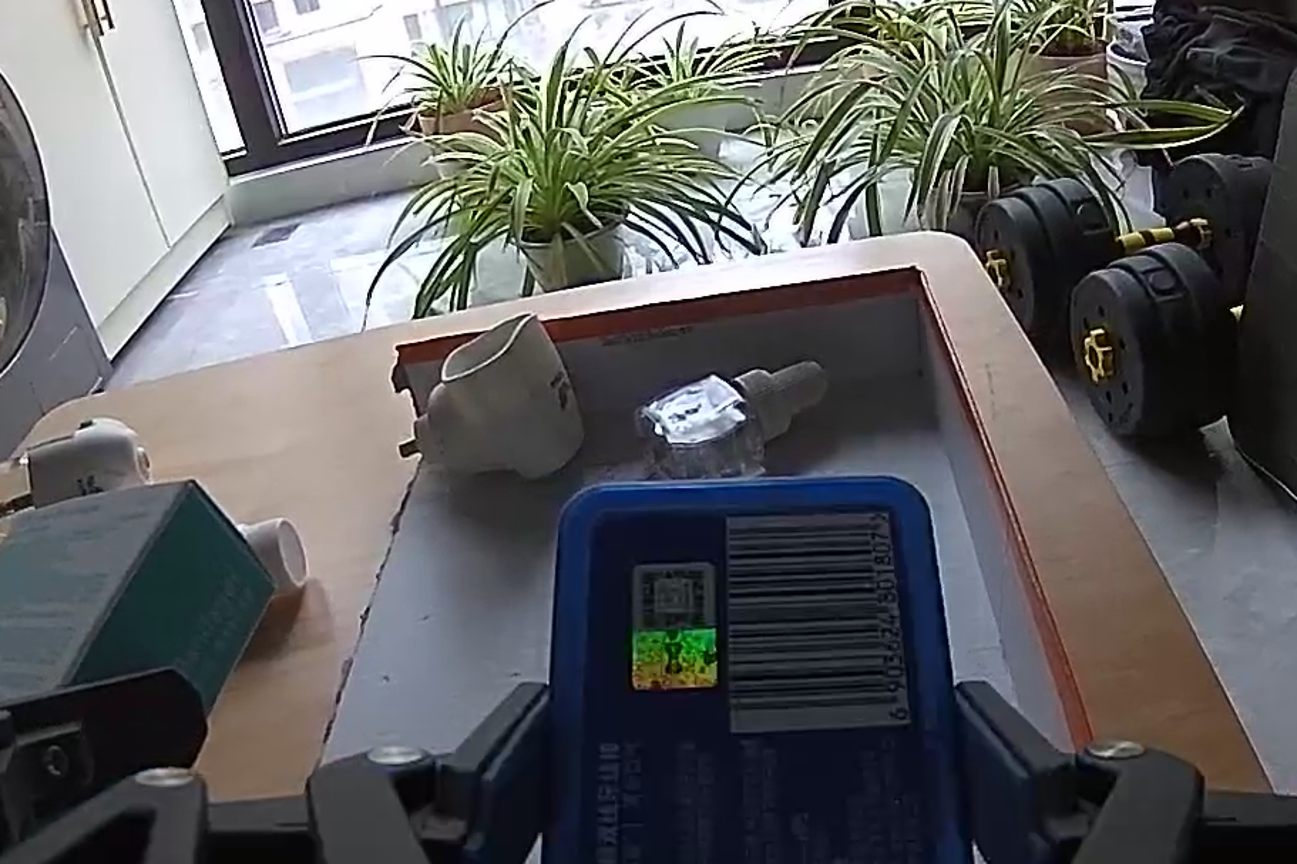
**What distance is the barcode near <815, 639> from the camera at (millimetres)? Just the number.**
133

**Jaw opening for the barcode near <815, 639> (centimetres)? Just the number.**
2.2

